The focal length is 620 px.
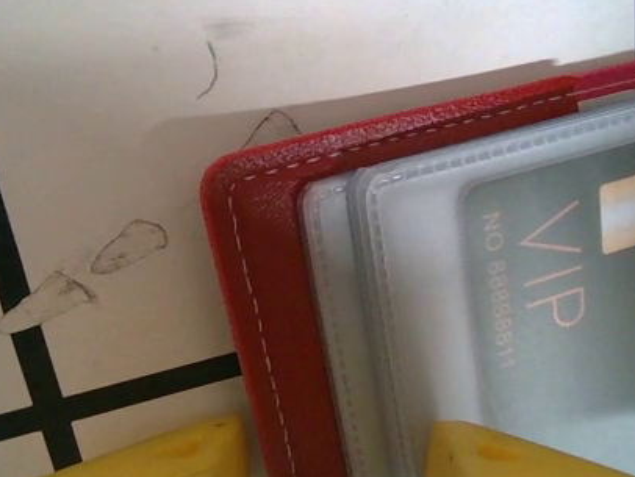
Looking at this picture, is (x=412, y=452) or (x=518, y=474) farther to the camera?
(x=412, y=452)

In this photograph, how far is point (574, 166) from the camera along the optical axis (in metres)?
0.088

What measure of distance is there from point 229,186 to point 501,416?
0.181 ft

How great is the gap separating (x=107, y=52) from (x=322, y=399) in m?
0.054

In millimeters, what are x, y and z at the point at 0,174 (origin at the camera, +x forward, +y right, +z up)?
(76, -39, 8)

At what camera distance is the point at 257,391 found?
85mm

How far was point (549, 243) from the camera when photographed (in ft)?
0.295

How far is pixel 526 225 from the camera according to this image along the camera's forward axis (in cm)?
8.8

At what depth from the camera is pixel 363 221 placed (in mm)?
80

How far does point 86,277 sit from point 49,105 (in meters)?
0.023

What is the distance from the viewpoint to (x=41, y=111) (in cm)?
7.6

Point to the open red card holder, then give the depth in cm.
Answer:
(263, 297), 8.1 cm

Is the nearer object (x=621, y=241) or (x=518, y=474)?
(x=518, y=474)

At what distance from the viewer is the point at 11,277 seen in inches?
3.15

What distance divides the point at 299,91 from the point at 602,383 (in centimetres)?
6.7

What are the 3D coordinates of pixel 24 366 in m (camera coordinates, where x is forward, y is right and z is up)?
(0.083, -0.039, -0.017)

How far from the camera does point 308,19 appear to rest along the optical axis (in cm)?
8.2
